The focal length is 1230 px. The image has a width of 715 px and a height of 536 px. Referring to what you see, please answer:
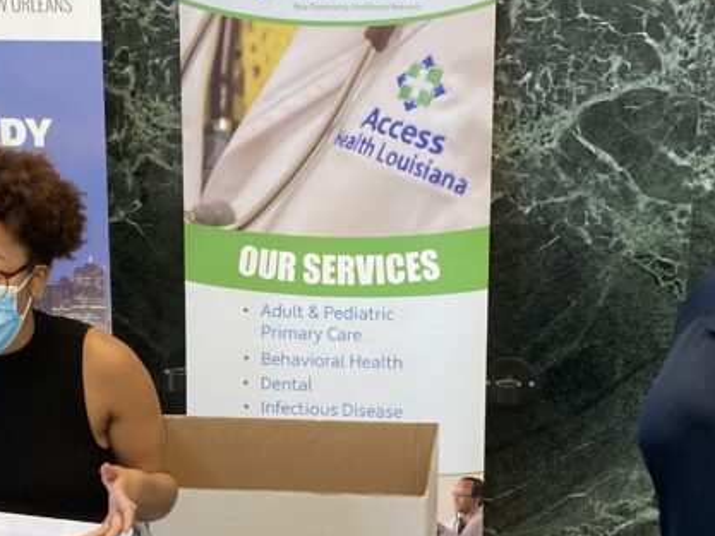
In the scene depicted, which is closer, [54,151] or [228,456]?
[228,456]

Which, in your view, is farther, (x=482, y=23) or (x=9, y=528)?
(x=482, y=23)

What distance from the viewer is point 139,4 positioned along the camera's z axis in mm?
3457

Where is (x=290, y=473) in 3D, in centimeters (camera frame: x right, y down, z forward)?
(-14, 44, 259)

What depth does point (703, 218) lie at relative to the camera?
3256 millimetres

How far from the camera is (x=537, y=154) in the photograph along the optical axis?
10.9 feet

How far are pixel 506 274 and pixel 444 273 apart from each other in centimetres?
23

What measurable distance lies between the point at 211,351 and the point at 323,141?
647 mm

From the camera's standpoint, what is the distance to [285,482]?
2591mm

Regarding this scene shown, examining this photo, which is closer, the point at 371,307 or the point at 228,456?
the point at 228,456

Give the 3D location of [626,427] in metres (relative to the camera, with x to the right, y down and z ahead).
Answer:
(0.75, 0.44, 3.38)

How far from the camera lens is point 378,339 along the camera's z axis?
3264 millimetres

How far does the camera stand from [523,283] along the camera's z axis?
3.38 meters

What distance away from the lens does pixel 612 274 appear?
10.9 ft

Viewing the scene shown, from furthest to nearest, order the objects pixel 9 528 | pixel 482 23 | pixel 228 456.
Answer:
1. pixel 482 23
2. pixel 228 456
3. pixel 9 528

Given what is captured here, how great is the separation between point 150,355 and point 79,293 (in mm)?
293

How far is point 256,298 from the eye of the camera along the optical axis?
3334mm

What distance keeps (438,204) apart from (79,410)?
143cm

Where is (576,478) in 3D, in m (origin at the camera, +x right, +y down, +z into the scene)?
(0.62, 0.60, 3.42)

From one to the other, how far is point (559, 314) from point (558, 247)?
18cm

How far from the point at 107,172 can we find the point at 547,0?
1.29 metres

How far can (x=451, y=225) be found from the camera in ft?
10.6

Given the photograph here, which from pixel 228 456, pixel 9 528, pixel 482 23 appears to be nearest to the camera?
pixel 9 528
